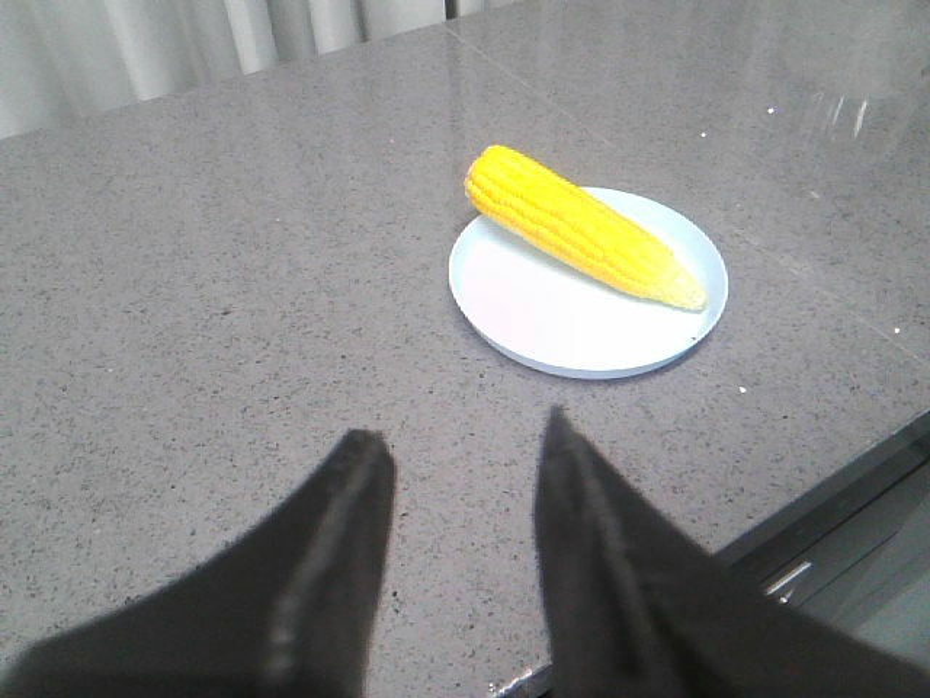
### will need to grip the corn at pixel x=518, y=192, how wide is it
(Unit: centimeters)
4.6 cm

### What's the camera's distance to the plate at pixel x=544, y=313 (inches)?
18.3 in

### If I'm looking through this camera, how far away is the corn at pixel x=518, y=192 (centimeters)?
47.4 cm

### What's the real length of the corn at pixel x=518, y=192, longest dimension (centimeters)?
17.9 cm

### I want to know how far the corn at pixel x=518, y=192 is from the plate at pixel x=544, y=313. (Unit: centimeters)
8.3 cm

